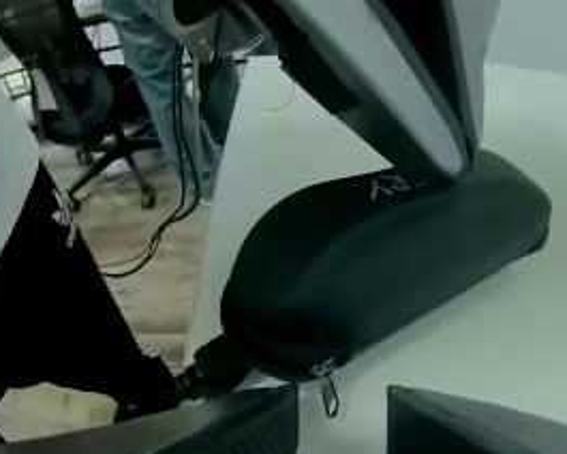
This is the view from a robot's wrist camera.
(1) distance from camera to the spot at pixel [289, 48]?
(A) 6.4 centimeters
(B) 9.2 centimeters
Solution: (B)
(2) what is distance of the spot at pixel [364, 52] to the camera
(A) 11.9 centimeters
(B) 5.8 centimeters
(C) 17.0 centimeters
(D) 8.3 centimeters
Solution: (D)
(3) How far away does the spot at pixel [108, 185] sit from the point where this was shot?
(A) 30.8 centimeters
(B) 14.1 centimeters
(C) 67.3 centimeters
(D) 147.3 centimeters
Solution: (D)
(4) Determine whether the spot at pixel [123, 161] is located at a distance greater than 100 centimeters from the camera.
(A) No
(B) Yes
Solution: (B)
